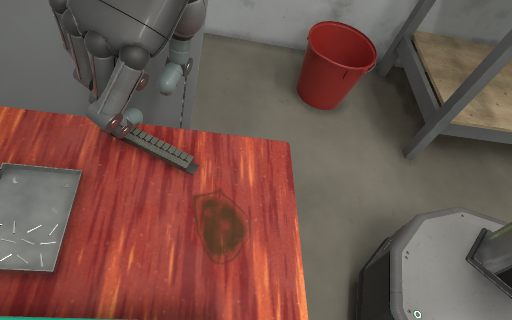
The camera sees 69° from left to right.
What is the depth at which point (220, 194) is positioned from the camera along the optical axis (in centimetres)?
39.4

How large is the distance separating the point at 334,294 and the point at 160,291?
906mm

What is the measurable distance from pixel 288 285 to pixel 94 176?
0.218 meters

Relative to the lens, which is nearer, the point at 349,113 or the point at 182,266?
the point at 182,266

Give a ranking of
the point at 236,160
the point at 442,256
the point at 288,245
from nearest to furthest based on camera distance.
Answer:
1. the point at 288,245
2. the point at 236,160
3. the point at 442,256

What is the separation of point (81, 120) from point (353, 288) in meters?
0.989

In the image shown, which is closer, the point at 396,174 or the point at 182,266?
the point at 182,266

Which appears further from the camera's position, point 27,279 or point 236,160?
point 236,160

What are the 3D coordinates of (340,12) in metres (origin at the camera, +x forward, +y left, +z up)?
(1.638, -0.370, 0.646)

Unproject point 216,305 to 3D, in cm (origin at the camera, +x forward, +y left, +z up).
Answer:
(32.9, 3.5, -12.8)

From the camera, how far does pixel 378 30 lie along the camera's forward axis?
1720 mm

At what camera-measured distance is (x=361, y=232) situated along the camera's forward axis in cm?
127.3

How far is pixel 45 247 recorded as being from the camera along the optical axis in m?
0.323

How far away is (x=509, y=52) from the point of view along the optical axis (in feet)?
3.605

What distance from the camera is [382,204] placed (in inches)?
53.69

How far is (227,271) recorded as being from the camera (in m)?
0.349

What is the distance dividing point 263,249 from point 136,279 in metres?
0.121

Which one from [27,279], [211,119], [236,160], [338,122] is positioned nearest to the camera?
[27,279]

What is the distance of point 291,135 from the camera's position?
1.457m

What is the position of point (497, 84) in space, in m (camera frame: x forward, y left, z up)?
(1.555, -1.003, 0.314)

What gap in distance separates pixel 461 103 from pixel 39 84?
1241 millimetres

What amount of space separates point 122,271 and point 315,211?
1006mm

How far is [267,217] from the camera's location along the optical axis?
39.2 cm
